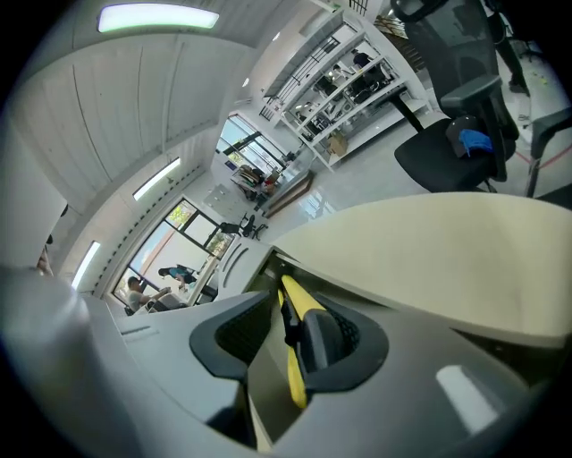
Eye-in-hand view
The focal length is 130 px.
**Which of these two is further from the camera: the spot at pixel column 407, row 191, the spot at pixel column 357, row 199?**
the spot at pixel column 357, row 199

**From the camera, how far is the spot at pixel column 266, row 187?**
4.94 m

**Would the spot at pixel column 249, row 198 be farther from the viewpoint than the spot at pixel column 340, row 178?**
yep

**Distance of the spot at pixel column 353, row 159 from the lens?**
2.03 m

**Does the spot at pixel column 191, row 262 lie beyond 7 m of the camera?**
nope

**What's the 3D distance the spot at pixel column 340, row 178 to the spot at pixel column 353, row 159?**
0.45 m

**Estimate, in the real 3D scene, the distance from the spot at pixel column 407, row 191 to the spot at pixel column 266, row 187.**
4.57 m

**How far would I have to move to get from the spot at pixel column 191, row 262 to the spot at pixel column 357, row 199 in a straight line?**
4.40 m

